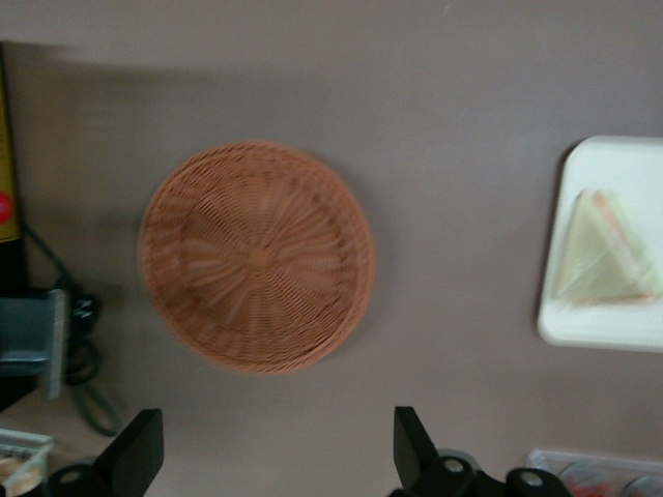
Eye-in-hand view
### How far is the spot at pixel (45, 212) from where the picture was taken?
55 centimetres

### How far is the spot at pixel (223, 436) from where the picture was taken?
61 centimetres

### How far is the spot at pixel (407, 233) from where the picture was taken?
53 centimetres

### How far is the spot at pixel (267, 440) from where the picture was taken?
60 centimetres

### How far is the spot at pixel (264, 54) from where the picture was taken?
50 centimetres

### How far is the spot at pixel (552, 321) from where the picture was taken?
54 centimetres

